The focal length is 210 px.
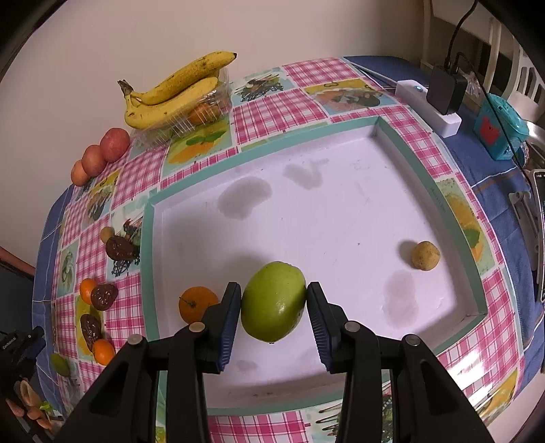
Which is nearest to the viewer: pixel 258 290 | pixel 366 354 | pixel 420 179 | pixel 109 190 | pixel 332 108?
pixel 366 354

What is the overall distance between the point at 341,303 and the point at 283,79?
1.256 ft

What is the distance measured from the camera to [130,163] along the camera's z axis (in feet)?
1.069

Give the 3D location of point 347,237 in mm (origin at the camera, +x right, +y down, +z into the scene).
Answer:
(66, 3, 173)

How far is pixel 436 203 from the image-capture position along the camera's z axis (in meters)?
0.146

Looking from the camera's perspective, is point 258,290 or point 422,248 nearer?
point 258,290

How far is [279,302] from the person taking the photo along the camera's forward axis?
0.353 ft

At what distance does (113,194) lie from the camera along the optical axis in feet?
0.966

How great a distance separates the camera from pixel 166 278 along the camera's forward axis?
0.658 ft

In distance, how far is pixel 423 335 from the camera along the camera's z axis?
125 millimetres

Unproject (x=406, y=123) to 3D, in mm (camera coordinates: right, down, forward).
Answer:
(176, -144, 203)

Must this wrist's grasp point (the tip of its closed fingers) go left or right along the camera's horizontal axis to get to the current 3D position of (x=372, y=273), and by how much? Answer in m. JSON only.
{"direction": "right", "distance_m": 0.082}

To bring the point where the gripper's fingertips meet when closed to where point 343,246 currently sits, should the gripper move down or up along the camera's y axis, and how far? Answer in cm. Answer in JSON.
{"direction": "up", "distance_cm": 2.6}

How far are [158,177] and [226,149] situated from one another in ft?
0.370

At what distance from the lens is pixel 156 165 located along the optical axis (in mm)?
282

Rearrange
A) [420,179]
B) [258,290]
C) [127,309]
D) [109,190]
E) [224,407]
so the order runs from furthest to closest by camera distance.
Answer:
[109,190] > [127,309] > [420,179] > [224,407] > [258,290]

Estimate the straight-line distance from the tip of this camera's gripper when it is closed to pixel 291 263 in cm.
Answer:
5.1

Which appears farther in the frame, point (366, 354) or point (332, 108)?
point (332, 108)

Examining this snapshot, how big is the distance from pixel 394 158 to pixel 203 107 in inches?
10.93

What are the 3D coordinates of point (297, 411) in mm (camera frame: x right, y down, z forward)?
(22, 148, 126)

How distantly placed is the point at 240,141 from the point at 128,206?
7.75 inches

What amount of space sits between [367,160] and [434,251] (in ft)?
0.390

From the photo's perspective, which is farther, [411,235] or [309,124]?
[309,124]

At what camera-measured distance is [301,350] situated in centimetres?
14.8

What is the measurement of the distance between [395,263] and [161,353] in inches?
6.92

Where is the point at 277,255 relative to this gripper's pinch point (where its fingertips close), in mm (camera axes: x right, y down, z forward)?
(4, -18, 54)

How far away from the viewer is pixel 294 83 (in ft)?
0.987
